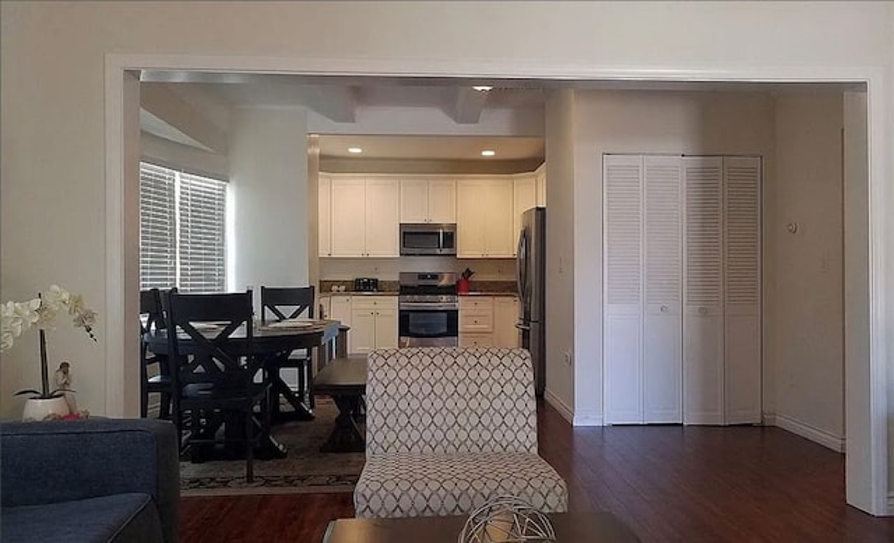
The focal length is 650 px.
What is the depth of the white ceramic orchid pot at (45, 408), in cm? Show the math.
Opposite edges: (22, 411), (69, 408)
Real span ≈ 16.3 cm
Apparent span = sqrt((69 - 22)^2 + (411 - 408)^2) = 47 px
Depth = focal length * real span / apparent span = 650 * 16.3 / 47 = 225.4 cm
